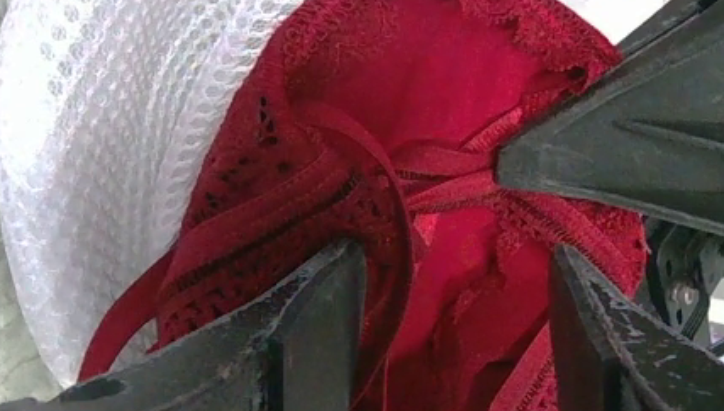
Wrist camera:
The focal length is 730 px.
1. Estimate the camera's range to the spot at pixel (628, 189). [inches]
The image puts the spot at pixel (628, 189) at a depth of 7.4 inches.
2. If I'm looking through this camera, how far away is the spot at pixel (14, 55)? [inches]
Looking through the camera, the spot at pixel (14, 55) is about 5.6 inches away.
3. Is the spot at pixel (721, 223) less than 4.8 inches away from where the picture was taken? Answer yes or no.
No.
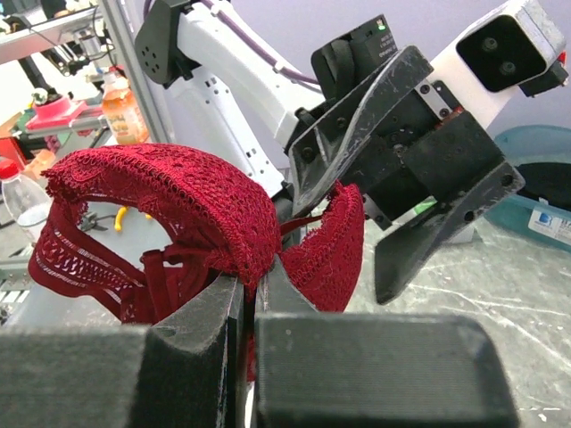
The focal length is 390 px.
4. Estimate the camera's range to the spot at pixel (412, 155). [inches]
The image puts the spot at pixel (412, 155) at a depth of 10.1 inches.
5. If I'm looking through this camera, how far away is the spot at pixel (139, 185)? [inches]
Looking through the camera, the spot at pixel (139, 185) is about 4.9 inches away.
6. Is the spot at pixel (395, 94) less than 3.9 inches away from where the picture was taken? Answer yes or no.
No.
